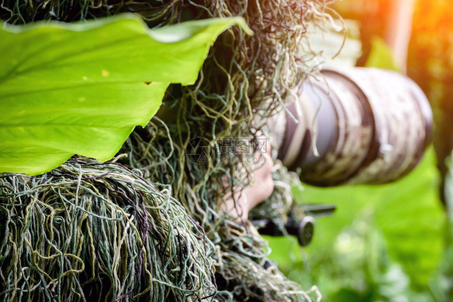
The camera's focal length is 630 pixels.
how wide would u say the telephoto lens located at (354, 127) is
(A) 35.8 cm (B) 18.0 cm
B
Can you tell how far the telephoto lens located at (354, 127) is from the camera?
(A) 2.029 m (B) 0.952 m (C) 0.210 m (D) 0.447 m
B
